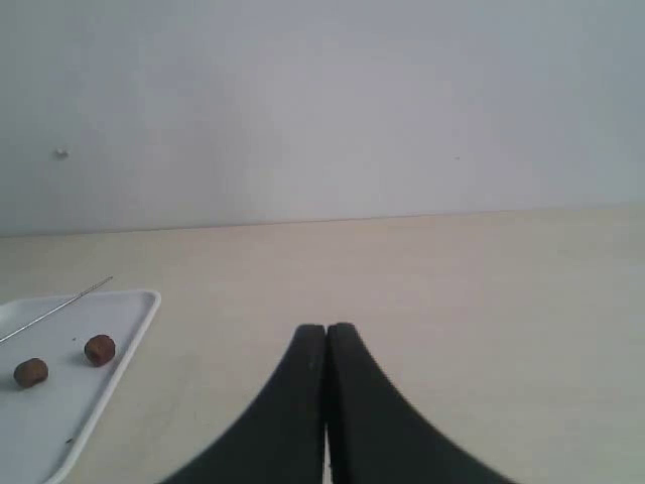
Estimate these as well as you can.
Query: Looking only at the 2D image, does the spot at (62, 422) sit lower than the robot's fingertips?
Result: Yes
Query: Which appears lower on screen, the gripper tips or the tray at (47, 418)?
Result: The tray at (47, 418)
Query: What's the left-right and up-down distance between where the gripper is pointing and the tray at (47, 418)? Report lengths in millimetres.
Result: Left by 214 mm; down by 210 mm
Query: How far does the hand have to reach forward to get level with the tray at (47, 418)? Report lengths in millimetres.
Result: 218 mm
